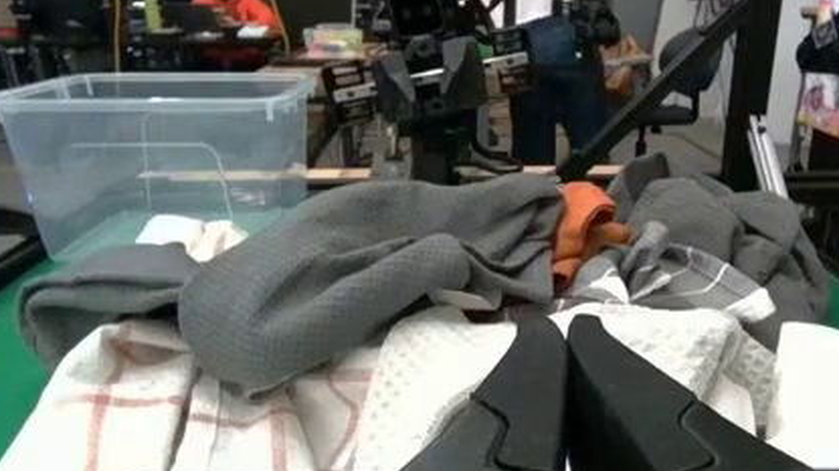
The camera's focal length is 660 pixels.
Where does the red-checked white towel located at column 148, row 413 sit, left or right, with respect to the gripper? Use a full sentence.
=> To bring the tool in line with the red-checked white towel located at column 148, row 413, nudge it left.
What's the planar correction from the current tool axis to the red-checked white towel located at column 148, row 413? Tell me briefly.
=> You'd move 0.174 m to the left and 0.126 m down.
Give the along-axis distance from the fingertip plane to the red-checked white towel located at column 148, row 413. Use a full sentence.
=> Along the tool axis, the red-checked white towel located at column 148, row 413 sits beyond the tool tip by 0.160 m.
